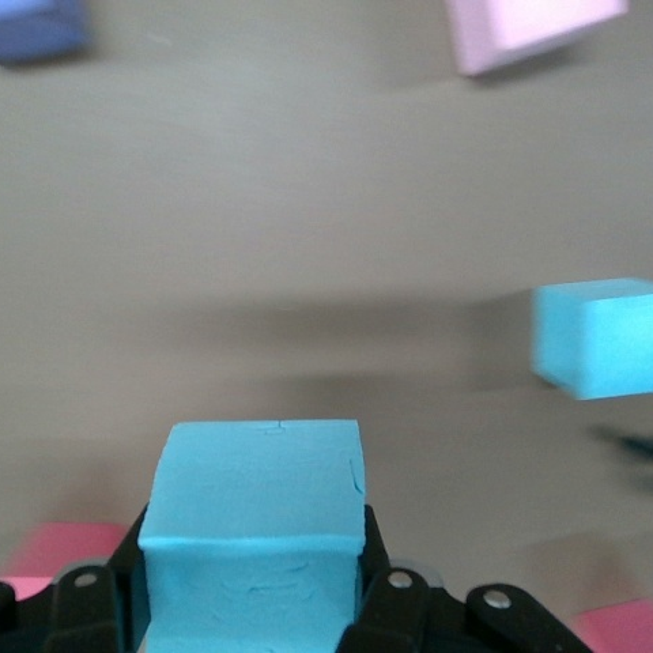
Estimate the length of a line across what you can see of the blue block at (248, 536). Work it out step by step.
True size ≈ 5.6 cm
Opposite edges: (139, 536), (363, 536)
Size in pixels = 363 - 139 = 224 px
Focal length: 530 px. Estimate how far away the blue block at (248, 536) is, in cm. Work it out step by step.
Depth = focal length · true size / size in pixels = 530 · 5.6 / 224 = 13.2 cm
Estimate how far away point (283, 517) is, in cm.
13.4
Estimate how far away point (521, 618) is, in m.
0.100
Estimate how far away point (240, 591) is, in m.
0.129
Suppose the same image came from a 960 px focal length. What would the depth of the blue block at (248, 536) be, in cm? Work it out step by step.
Depth = focal length · true size / size in pixels = 960 · 5.6 / 224 = 24.0 cm
